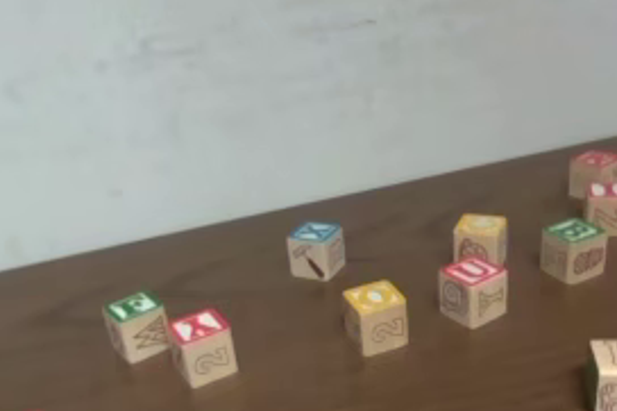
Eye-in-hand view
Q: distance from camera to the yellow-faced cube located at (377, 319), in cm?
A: 42.2 cm
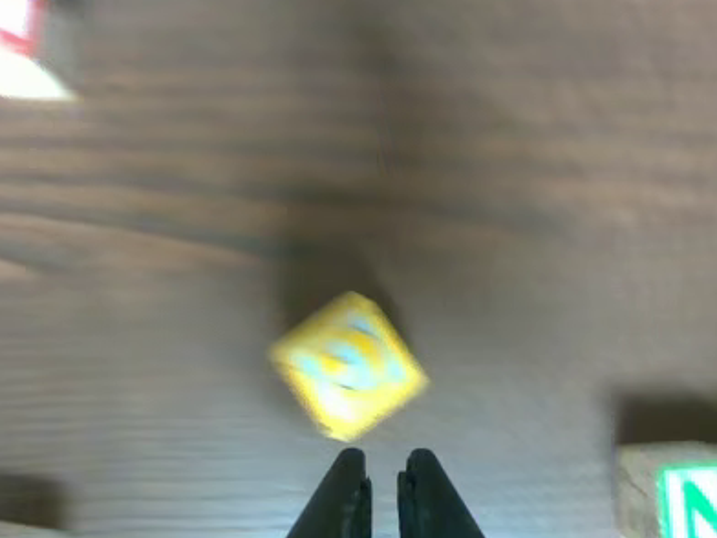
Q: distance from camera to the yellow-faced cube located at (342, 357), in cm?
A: 16.5 cm
